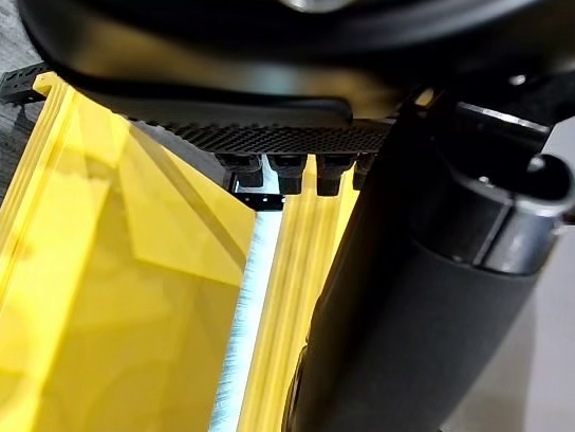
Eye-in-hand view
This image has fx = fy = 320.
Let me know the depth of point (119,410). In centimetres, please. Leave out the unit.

49.5

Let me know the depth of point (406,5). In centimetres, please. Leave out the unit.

4.2

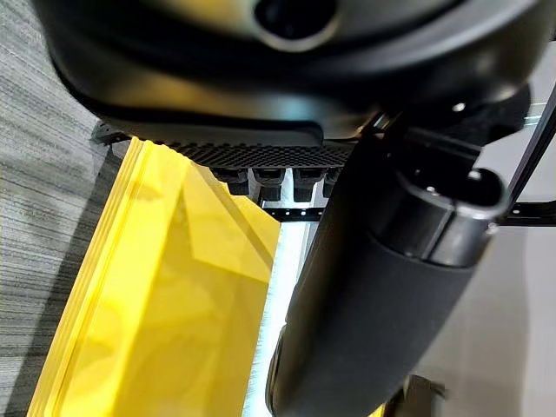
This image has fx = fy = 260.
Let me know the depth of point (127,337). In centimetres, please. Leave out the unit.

42.3

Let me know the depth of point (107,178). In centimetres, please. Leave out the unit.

60.0

